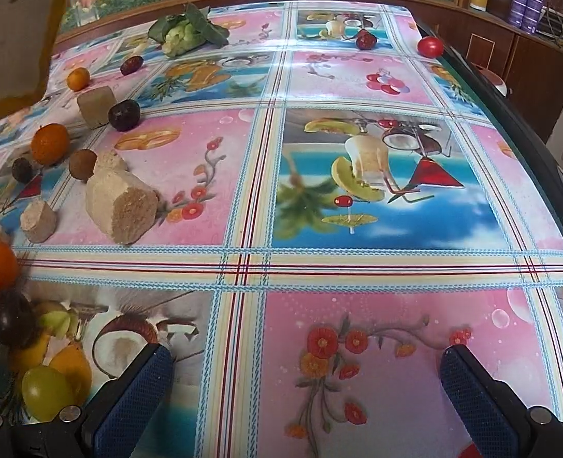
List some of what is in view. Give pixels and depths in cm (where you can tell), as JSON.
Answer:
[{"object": "green grape", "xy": [45, 392]}, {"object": "leafy green vegetable", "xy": [182, 32], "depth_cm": 32.1}]

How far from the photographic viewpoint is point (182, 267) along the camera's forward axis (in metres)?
0.14

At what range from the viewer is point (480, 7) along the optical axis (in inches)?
37.04

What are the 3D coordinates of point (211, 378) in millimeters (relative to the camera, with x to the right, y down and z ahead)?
(-27, 54, 106)

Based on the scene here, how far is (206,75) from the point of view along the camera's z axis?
0.936 ft

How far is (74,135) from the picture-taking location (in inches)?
9.23

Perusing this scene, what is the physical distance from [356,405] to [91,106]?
0.28 meters

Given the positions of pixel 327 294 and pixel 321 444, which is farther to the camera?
pixel 327 294

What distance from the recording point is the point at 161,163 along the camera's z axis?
7.52 inches

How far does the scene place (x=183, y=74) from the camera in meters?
0.30

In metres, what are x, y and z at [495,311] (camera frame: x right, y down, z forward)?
(0.093, 0.035, 0.113)

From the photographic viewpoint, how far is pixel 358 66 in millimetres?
285

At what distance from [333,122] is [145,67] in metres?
0.27

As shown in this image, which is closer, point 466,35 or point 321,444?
point 321,444

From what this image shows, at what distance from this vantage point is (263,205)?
0.16 metres

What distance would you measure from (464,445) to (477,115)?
0.822 ft

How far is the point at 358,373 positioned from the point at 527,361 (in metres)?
0.08

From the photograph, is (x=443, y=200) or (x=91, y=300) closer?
(x=91, y=300)
